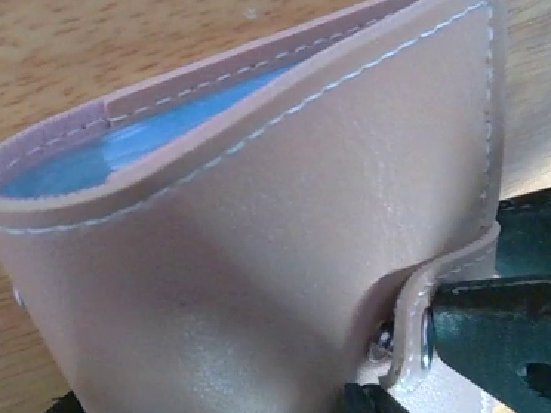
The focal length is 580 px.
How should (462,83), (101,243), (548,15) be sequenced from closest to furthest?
(101,243) < (462,83) < (548,15)

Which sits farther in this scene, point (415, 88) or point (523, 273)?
point (523, 273)

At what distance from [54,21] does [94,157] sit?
1.7 cm

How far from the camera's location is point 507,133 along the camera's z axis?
11.6cm

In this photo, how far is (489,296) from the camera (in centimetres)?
8.9

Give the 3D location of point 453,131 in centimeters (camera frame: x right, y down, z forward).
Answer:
(2.5, -1.1, 8.4)

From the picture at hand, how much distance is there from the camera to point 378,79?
0.073 meters

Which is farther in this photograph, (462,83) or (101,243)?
(462,83)

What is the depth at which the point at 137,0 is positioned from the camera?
71 mm

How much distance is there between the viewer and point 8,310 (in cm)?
7.9

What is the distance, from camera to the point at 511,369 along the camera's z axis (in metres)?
0.090

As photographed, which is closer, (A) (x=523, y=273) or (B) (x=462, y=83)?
(B) (x=462, y=83)

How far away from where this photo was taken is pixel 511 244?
0.112m

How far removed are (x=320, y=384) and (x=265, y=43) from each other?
0.169 feet

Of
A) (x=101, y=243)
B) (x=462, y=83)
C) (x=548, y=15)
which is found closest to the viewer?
(x=101, y=243)

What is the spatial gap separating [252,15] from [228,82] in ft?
0.034

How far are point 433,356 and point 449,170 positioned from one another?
0.033 meters

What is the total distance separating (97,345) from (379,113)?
0.045 metres

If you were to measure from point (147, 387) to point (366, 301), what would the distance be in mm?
35

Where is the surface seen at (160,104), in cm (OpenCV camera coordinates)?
(-1.5, -1.3, 7.3)

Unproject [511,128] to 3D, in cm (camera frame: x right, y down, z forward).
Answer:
(4.5, -1.5, 11.6)

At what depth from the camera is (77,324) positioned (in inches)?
2.56

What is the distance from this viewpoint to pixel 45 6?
0.066 metres
